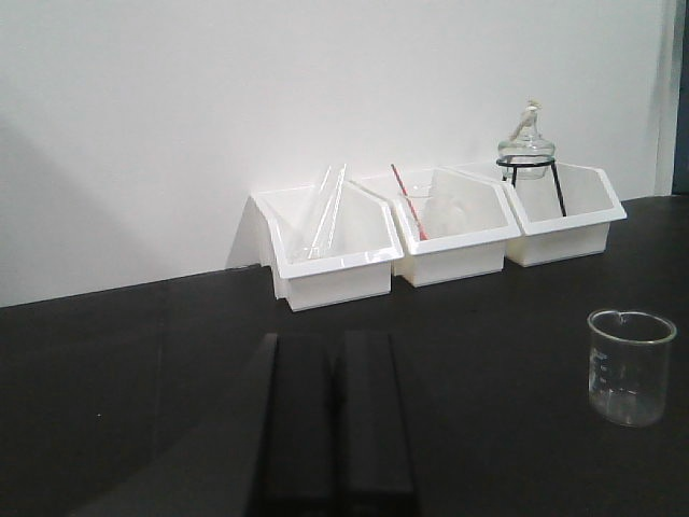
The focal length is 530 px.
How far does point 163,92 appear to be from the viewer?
0.73 metres

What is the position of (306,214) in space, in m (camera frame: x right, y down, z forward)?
(-0.040, -0.031, 0.818)

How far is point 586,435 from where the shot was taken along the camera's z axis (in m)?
0.39

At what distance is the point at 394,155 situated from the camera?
849mm

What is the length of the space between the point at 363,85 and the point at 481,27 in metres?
0.21

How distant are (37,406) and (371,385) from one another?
1.650 ft

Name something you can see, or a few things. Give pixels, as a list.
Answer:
- beaker [629, 369]

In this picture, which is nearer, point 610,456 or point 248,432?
point 248,432

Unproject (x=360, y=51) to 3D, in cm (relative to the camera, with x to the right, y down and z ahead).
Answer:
(4.2, -27.3, 79.2)

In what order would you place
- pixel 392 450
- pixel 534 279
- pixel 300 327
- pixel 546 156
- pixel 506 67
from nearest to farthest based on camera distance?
1. pixel 392 450
2. pixel 300 327
3. pixel 534 279
4. pixel 546 156
5. pixel 506 67

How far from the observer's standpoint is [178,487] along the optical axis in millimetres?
67

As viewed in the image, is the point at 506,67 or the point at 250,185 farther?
the point at 506,67

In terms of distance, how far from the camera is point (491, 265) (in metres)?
0.70

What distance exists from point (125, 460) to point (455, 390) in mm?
271

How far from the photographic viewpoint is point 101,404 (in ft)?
1.60

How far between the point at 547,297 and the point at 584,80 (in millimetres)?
480

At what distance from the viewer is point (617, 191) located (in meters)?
0.99

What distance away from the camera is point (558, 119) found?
0.92m
